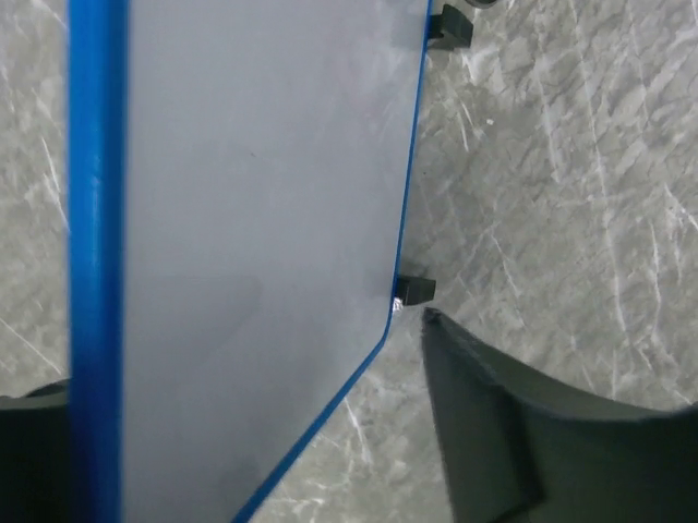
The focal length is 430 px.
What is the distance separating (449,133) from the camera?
0.267 metres

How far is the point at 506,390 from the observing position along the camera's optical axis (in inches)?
3.04

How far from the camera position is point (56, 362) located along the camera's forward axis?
28.1cm

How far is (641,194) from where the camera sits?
0.914 feet

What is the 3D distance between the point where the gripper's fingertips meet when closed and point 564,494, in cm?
9.9

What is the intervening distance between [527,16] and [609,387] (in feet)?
0.837

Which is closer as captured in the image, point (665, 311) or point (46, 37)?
point (46, 37)

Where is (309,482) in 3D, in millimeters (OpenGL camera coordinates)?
(-27, -156, -304)

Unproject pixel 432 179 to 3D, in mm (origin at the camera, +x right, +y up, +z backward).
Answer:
(54, 54, -271)

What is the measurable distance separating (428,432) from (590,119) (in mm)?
235

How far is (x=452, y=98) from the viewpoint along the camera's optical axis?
0.263m

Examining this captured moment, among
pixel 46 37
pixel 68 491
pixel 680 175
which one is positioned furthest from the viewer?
pixel 680 175

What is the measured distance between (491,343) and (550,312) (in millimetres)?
45

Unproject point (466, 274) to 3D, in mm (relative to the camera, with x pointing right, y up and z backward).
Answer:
(79, -6, -283)

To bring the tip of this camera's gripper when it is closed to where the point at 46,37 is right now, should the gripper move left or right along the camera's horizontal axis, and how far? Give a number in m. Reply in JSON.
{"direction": "left", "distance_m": 0.170}

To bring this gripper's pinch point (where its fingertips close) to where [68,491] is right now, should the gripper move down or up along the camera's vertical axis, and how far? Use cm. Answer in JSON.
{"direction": "down", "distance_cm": 1.8}

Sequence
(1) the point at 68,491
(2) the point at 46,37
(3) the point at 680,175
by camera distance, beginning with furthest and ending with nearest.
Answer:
1. (3) the point at 680,175
2. (2) the point at 46,37
3. (1) the point at 68,491

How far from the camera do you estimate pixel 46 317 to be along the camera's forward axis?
10.84 inches

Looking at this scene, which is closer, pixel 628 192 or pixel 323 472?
pixel 628 192

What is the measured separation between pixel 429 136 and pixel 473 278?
97 millimetres

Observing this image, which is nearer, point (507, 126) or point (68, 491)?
point (68, 491)

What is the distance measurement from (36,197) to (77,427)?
26.0 cm

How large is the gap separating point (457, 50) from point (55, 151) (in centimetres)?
25.3

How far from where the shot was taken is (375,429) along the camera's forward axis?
0.299m

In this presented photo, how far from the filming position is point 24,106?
0.253 metres

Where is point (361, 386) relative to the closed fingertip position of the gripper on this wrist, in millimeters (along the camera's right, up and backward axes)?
(16, -66, -144)

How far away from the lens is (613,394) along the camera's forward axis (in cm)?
30.3
